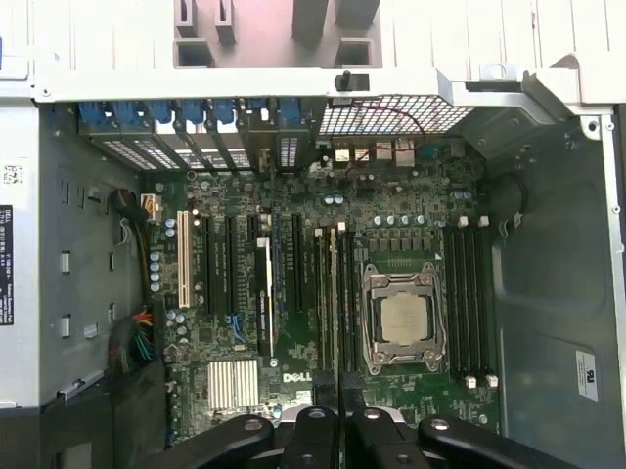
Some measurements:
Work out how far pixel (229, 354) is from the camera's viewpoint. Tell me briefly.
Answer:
The camera sees pixel (229, 354) at a depth of 352 millimeters.
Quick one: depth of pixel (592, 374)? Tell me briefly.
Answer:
Seen from the camera, pixel (592, 374) lies at a depth of 252 millimeters.
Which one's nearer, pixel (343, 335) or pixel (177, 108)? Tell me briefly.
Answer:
Looking at pixel (343, 335) and pixel (177, 108), the camera sits closer to pixel (177, 108).
